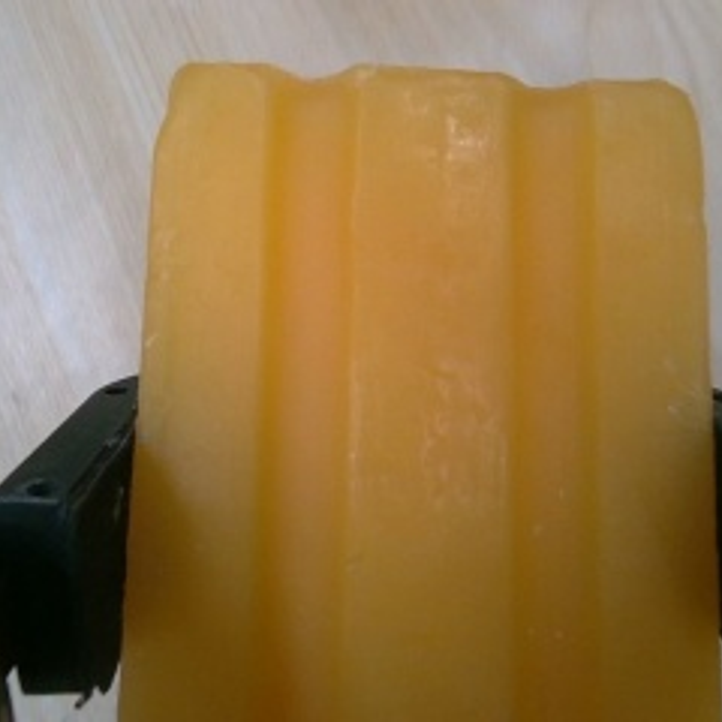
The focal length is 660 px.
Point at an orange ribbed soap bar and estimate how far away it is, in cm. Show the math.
Pixel: (428, 374)
Edges: (139, 392), (708, 392)
Size in the image = 708 − 139 = 569 px
Actual size ≈ 6.7 cm
Distance = focal length × actual size ÷ size in the image = 660 × 6.7 ÷ 569 = 7.8 cm
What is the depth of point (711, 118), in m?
0.147
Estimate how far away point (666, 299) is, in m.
0.077
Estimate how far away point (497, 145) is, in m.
0.079
